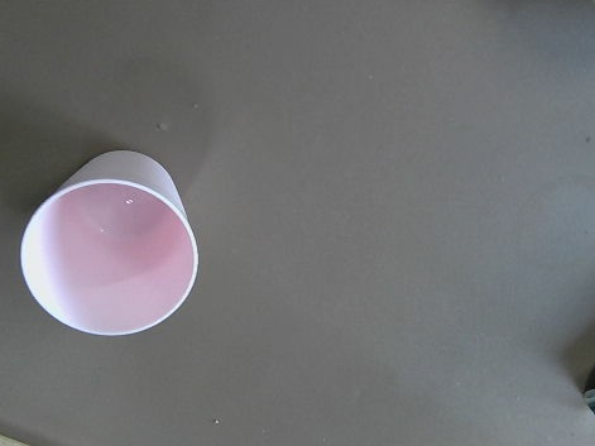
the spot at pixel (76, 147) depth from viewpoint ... 12.4 in
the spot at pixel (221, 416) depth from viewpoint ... 16.1 in
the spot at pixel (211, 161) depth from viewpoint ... 13.1 in
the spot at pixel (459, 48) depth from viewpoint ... 13.1 in
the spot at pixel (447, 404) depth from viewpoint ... 17.3 in
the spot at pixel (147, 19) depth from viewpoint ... 11.7 in
